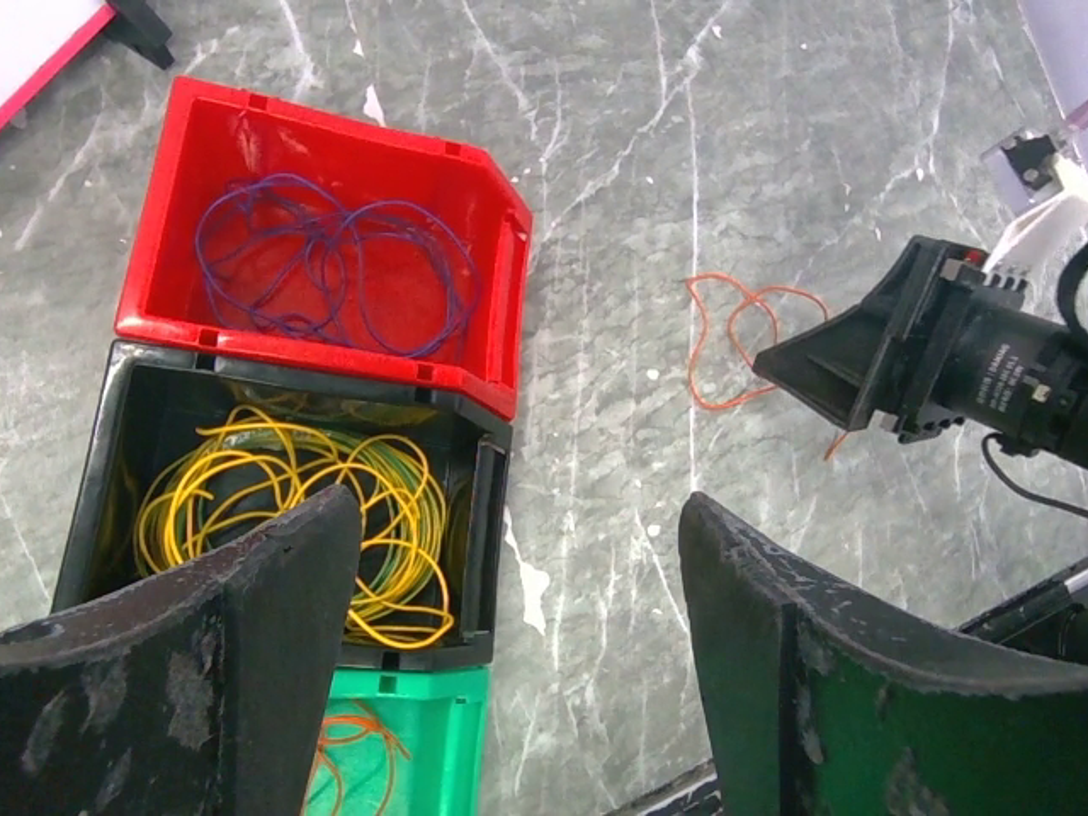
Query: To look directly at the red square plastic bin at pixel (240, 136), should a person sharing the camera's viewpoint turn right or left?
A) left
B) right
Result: A
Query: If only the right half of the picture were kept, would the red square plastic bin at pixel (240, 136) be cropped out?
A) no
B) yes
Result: B
